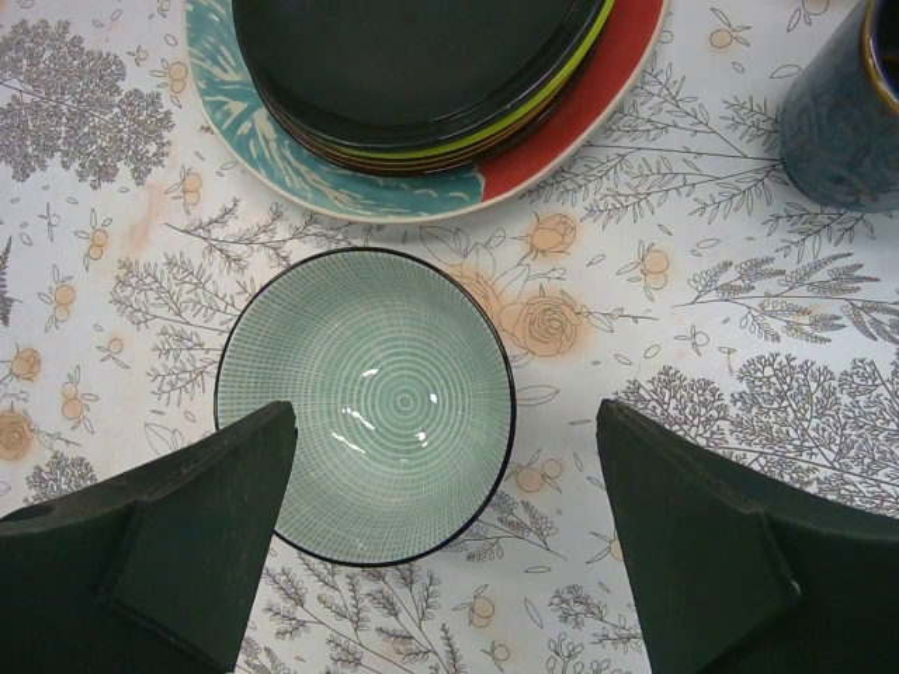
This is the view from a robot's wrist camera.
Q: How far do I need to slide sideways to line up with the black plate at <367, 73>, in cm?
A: I'd say 3.0 cm left.
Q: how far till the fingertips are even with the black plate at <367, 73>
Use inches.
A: About 5.1 in along the axis.
